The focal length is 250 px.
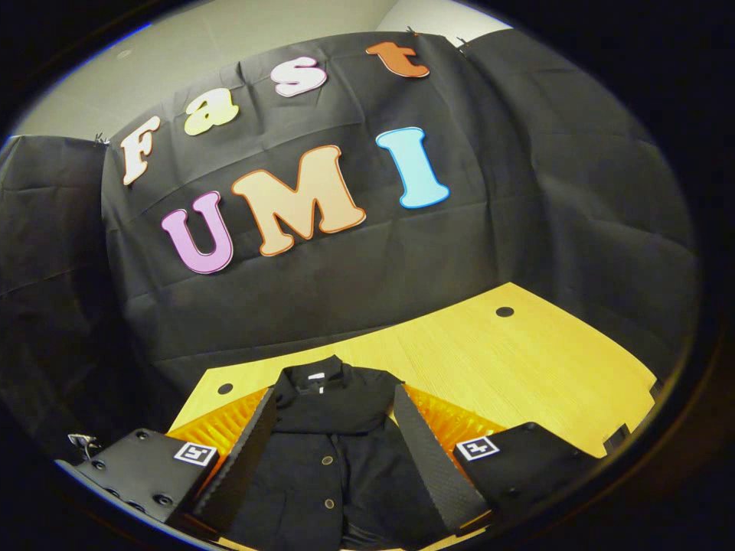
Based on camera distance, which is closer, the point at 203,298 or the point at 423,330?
the point at 423,330

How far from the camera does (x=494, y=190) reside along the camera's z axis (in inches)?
27.85

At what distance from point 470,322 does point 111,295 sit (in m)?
1.319

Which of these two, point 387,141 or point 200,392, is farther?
point 387,141

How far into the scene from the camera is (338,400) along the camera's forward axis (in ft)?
1.458

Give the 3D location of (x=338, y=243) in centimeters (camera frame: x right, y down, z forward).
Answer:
(-8.3, -11.0, 75.2)

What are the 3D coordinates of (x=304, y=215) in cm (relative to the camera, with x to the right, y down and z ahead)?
(-18.2, -20.8, 72.1)

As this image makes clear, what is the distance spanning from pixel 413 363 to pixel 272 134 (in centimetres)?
83.9

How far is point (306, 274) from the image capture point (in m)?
0.768

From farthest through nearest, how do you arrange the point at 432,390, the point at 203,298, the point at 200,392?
the point at 203,298 > the point at 200,392 > the point at 432,390

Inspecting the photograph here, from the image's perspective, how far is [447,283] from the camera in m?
0.784

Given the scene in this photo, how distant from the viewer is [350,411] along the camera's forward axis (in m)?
0.409

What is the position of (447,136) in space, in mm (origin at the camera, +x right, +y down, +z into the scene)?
(272, -500, 662)

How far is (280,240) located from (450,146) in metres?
0.637

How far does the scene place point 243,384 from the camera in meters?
0.562

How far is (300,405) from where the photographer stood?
0.447 metres

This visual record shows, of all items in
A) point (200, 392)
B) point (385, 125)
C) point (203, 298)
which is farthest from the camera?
point (203, 298)

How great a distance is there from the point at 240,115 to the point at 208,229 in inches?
18.45

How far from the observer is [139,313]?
0.683 m

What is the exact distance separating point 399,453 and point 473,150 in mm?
899

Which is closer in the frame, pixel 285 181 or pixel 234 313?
pixel 285 181

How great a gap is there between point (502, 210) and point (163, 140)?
123.4 centimetres

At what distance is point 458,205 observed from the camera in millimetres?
725
